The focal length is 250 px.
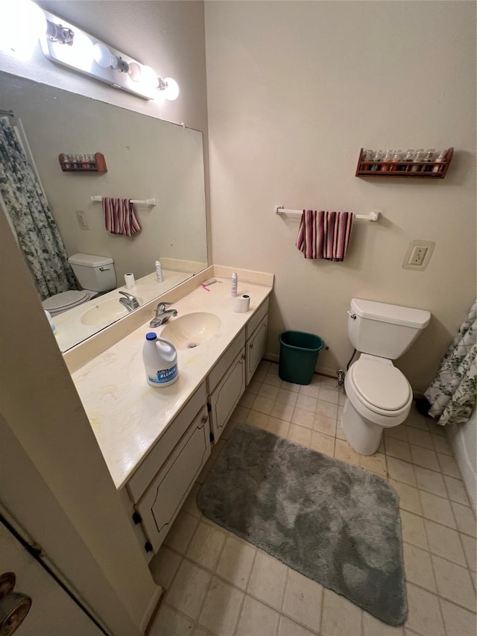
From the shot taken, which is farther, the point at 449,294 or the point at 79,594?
the point at 449,294

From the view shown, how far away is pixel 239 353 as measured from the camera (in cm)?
148

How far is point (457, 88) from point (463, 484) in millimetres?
1966

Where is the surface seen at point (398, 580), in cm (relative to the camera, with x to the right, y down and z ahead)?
(65, 107, 103)

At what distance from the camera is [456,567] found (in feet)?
3.50

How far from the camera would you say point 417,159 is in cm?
125

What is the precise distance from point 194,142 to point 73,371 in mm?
1486

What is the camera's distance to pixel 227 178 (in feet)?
5.57

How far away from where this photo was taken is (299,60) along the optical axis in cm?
131

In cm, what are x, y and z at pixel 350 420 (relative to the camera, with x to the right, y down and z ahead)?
(69, 63, 153)

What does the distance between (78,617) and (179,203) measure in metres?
1.75

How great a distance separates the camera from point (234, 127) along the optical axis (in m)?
1.56

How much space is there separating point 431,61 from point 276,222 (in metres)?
0.98

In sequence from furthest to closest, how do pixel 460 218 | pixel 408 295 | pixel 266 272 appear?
pixel 266 272 > pixel 408 295 > pixel 460 218

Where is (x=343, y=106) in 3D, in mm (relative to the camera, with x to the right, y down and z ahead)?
(551, -1111, 1319)

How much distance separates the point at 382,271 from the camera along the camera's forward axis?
5.13 ft

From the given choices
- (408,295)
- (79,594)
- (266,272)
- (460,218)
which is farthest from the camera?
(266,272)

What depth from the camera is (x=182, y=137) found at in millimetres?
1488

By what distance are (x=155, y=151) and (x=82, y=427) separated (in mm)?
1424

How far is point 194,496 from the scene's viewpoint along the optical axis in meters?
1.30

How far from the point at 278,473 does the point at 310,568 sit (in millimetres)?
395

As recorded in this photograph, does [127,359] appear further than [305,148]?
No

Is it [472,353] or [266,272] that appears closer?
[472,353]
